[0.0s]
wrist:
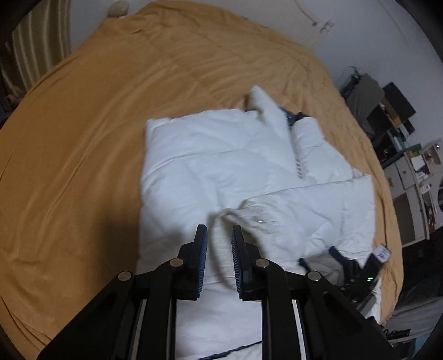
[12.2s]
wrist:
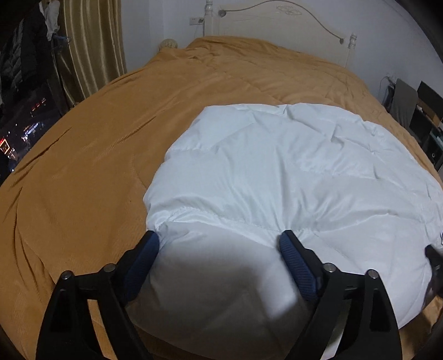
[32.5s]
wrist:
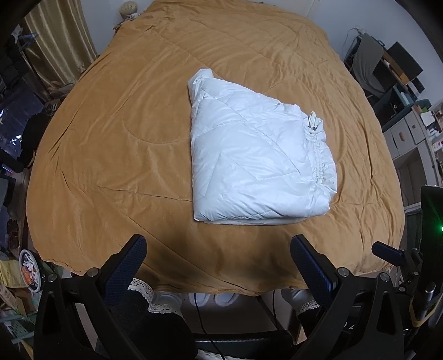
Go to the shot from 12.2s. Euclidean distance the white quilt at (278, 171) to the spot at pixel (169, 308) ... 5 inches
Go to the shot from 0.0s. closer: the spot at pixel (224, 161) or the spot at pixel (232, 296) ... the spot at pixel (232, 296)
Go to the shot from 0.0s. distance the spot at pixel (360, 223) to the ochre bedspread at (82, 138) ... 25 inches
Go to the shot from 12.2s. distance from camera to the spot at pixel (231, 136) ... 6 inches
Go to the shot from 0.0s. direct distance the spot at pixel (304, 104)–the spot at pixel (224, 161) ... 20 inches
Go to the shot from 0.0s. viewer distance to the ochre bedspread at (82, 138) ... 9 inches
